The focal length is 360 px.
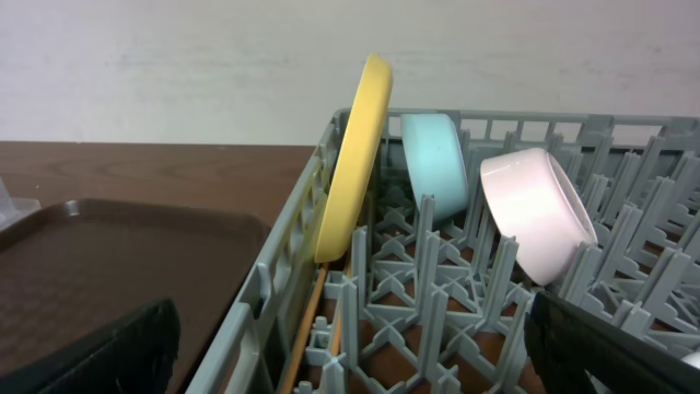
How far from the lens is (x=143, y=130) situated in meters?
0.626

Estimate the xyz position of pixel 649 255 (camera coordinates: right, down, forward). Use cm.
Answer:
(29.4, 5.9, 34.2)

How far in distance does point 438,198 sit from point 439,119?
0.081 metres

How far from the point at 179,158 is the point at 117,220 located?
0.607ft

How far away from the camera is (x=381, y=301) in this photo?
30.7 centimetres

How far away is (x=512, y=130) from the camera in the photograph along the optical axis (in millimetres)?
486

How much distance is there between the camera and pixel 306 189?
308mm

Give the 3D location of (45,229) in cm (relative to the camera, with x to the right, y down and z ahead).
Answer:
(-35.7, 4.0, 41.6)

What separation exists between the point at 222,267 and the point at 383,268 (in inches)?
6.35

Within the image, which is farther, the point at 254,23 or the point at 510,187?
the point at 254,23

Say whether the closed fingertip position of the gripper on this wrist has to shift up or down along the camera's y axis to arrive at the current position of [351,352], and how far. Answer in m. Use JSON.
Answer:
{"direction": "down", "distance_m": 0.074}

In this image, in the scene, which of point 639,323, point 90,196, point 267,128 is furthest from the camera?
point 267,128

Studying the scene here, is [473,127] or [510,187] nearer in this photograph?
[510,187]

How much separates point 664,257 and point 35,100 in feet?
2.858

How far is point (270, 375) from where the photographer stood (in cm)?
22.9

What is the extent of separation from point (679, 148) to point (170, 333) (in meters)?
0.596

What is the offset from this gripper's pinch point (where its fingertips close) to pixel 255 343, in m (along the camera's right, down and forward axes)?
(-0.052, 0.049, 0.106)

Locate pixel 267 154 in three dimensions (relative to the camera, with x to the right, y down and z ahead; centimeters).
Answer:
(-13.3, -6.7, 59.5)

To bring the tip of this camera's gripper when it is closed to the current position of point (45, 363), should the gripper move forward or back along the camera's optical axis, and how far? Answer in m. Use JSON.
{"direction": "back", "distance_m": 0.034}

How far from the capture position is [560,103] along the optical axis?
55.1 centimetres

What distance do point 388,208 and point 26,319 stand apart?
0.355 m

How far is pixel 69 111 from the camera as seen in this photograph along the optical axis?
61.9 centimetres

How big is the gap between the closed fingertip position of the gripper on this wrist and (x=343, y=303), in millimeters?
129

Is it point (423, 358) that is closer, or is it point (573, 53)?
point (423, 358)

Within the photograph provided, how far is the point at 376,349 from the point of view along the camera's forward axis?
0.870ft

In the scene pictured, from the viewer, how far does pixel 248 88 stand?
1.879 ft

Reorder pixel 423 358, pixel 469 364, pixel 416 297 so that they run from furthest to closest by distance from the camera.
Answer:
pixel 416 297 > pixel 469 364 > pixel 423 358
